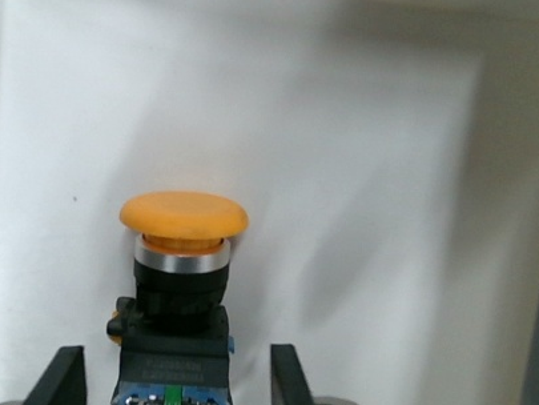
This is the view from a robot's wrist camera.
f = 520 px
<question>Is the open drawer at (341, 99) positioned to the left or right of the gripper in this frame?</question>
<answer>Confirmed: right.</answer>
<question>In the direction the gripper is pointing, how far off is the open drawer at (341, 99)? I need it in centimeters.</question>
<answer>Something like 2.0 cm.</answer>
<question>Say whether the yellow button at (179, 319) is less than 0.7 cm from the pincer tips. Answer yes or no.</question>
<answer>No.</answer>
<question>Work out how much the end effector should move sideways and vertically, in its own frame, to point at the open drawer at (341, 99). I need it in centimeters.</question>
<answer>Go 5.5 cm to the right and 8.5 cm up.</answer>
